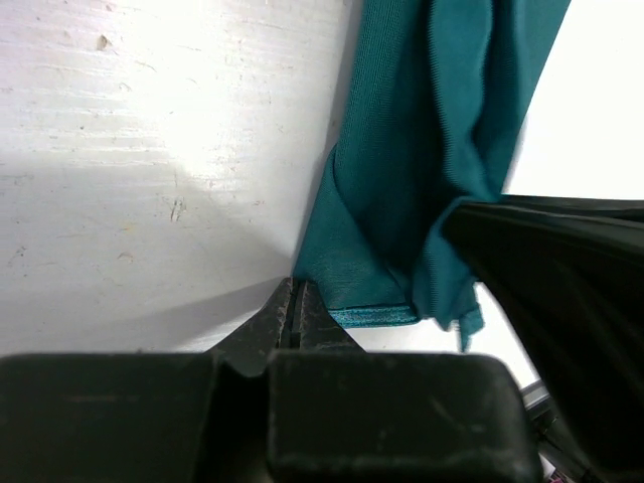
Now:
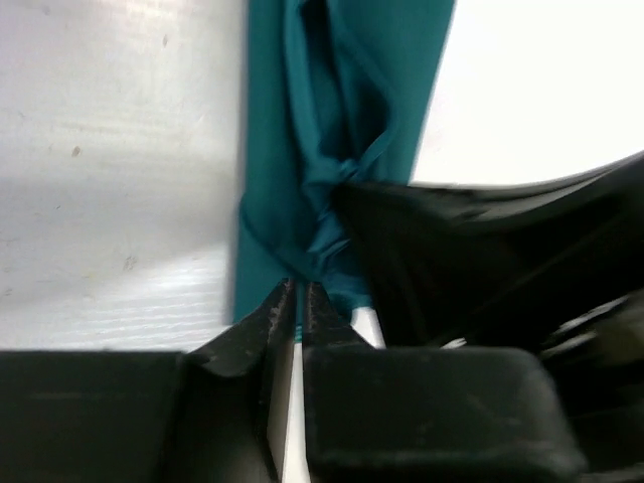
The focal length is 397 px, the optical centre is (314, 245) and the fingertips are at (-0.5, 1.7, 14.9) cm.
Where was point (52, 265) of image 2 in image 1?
[78, 212]
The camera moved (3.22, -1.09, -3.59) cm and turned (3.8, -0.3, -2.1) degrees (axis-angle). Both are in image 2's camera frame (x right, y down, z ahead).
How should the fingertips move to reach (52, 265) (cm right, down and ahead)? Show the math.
Same point in image 1: (78, 212)
Lens distortion: small
Without the rotation = (78, 212) rotated by (-3.8, 0.3, 2.1) degrees = (83, 230)
Parallax in y = 230 - 265 = -35 px
Pixels from centre = 230 - 245 = -15 px
Depth = (focal length * move down - pixels from centre * move ahead) / parallax = (397 * (-1.09) - (-15) * (-3.59)) / (-35) = (-432.73 - 53.85) / (-35) = -486.58 / (-35) = 13.9 cm
Right of the camera = (x - centre x) * depth / focal length = (52 - 314) * 13.9 / 397 = -9.2 cm
Down from the camera = (y - centre y) * depth / focal length = (265 - 245) * 13.9 / 397 = 0.7 cm
From the fingertips = (right, down, depth) - fingertips = (-9.2, 0.7, 13.9) - (-0.5, 1.7, 14.9) = (-8.7, -1.0, -1.0) cm
Is that point where the fingertips would close? no
